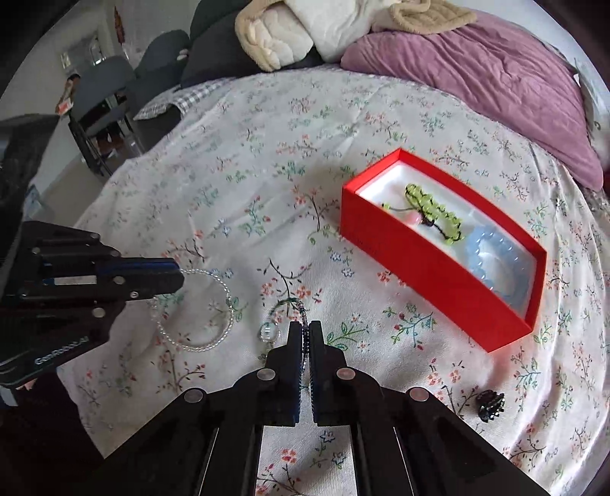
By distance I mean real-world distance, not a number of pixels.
The spot at pixel column 169, row 316 lies at a distance from the spot at pixel column 203, row 89 of about 80.3 cm.
The spot at pixel column 435, row 326 lies at a distance from the spot at pixel column 182, row 265 of about 22.8 cm.
The spot at pixel column 253, row 70 lies at a distance from the spot at pixel column 221, row 412 of about 87.7 cm.
The depth of the spot at pixel column 294, row 469 is 11.4 cm.
Relative to the camera, the spot at pixel column 253, row 70 sits at a depth of 56.0 cm.
Looking at the spot at pixel column 203, row 89 and the spot at pixel column 221, row 412, what sits nearer the lens is the spot at pixel column 221, row 412.
